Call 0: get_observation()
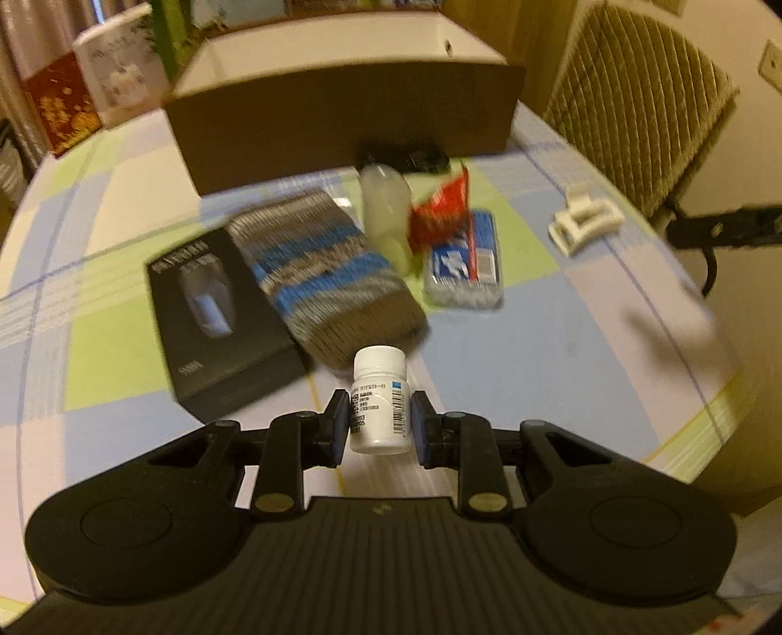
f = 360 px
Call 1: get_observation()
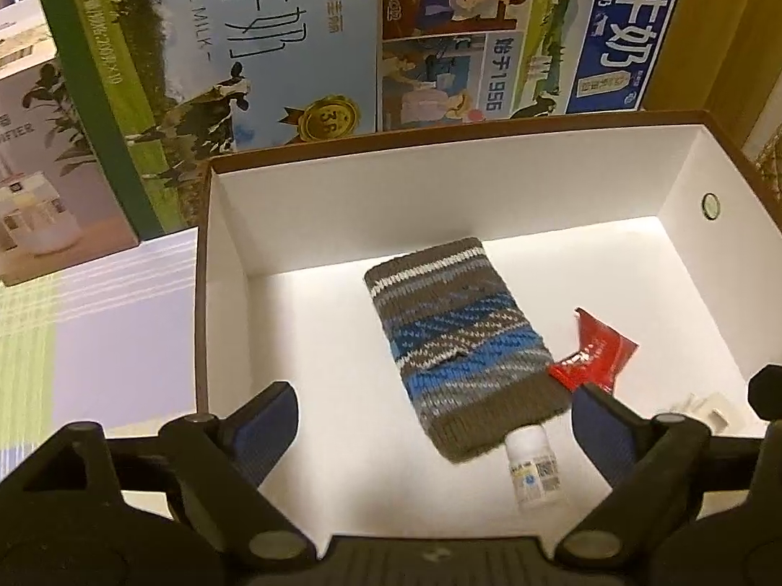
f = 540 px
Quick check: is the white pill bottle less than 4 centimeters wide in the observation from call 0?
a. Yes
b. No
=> a
